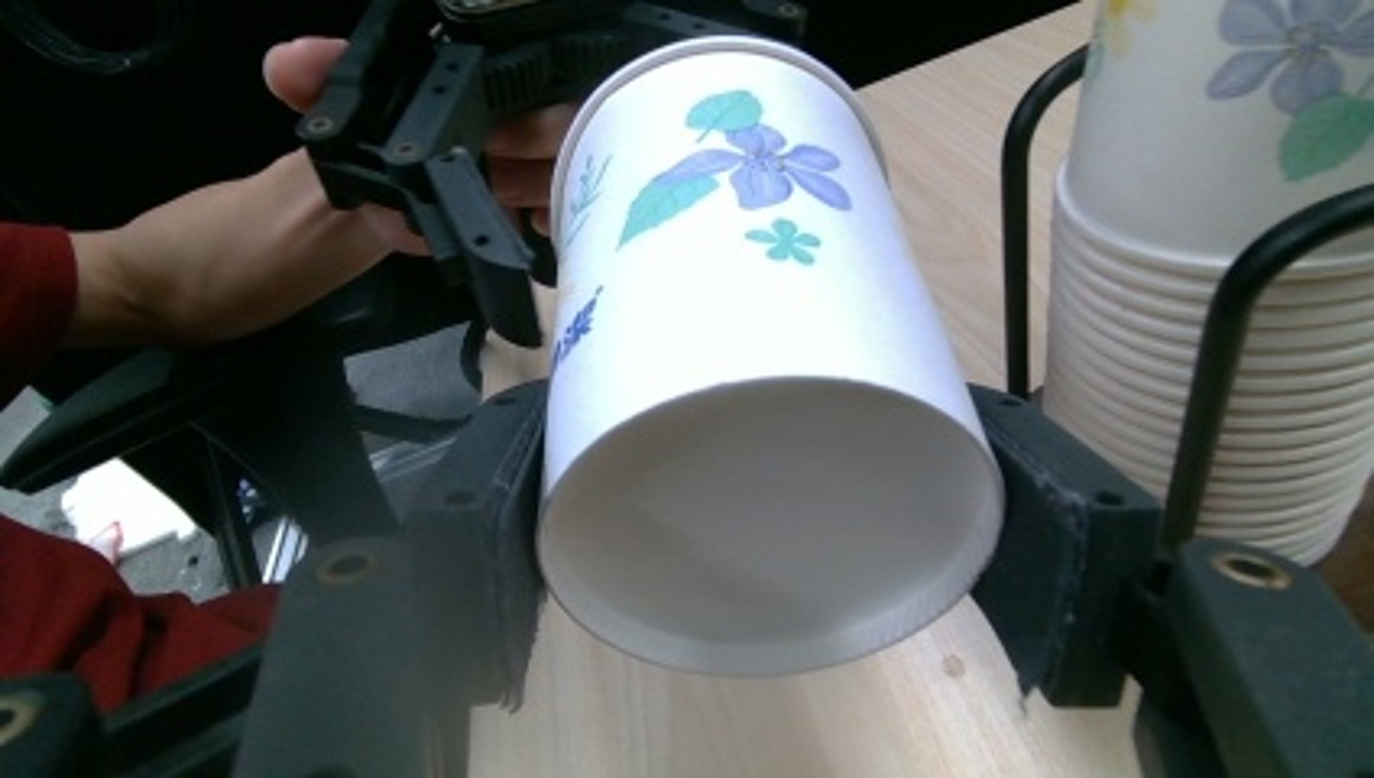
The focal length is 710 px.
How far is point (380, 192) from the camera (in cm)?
15.9
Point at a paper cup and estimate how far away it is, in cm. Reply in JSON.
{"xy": [769, 523], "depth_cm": 7.0}
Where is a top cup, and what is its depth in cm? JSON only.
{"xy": [1223, 137], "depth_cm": 11.7}
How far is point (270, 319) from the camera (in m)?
0.392
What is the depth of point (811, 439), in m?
0.063
